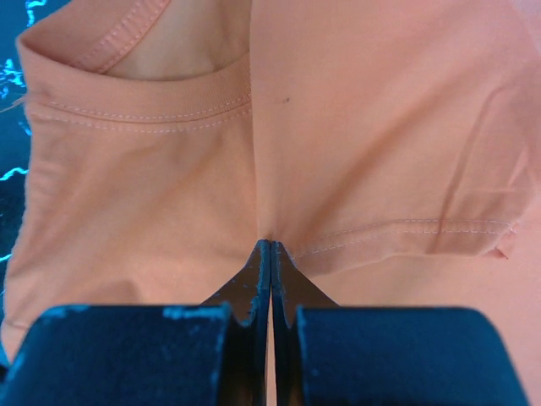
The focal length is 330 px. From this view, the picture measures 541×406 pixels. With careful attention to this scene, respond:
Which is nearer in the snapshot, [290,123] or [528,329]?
[290,123]

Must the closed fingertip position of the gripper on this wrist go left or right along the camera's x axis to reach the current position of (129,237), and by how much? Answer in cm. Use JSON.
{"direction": "left", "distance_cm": 7.2}

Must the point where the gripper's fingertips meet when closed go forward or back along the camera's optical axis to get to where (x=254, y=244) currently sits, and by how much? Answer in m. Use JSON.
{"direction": "forward", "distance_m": 0.026}

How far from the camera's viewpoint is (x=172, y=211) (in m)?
0.170

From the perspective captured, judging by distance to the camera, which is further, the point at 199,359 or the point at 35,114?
the point at 35,114

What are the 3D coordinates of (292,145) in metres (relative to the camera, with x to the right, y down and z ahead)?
(0.008, -0.028, 0.150)

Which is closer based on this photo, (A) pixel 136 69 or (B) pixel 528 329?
(A) pixel 136 69

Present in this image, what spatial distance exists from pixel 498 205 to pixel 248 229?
0.418 feet

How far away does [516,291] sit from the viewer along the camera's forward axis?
18.5 centimetres

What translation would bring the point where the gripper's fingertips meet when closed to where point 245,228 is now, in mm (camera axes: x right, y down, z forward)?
(-13, -8, 25)

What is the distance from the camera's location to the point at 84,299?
0.545ft

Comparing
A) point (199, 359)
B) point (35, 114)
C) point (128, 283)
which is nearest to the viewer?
point (199, 359)

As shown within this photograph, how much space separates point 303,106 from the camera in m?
0.148

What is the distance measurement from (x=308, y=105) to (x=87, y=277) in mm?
137

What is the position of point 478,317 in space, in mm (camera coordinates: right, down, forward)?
(21, 12, 34)

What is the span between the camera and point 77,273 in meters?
0.162

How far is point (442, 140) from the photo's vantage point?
0.515 ft

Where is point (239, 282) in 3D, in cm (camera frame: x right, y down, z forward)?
(-1.0, 2.2, 9.8)

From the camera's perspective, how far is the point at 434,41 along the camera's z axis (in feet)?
0.484

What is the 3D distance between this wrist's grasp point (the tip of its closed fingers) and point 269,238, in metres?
0.006

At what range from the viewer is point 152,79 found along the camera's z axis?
0.156m

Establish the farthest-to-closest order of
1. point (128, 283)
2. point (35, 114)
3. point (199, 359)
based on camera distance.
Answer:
1. point (128, 283)
2. point (35, 114)
3. point (199, 359)

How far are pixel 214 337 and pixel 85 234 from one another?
0.153 metres

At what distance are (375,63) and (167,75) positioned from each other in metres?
0.096

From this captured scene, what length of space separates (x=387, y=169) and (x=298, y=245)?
56 mm

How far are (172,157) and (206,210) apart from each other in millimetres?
31

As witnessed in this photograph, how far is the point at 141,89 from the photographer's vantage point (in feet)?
0.505
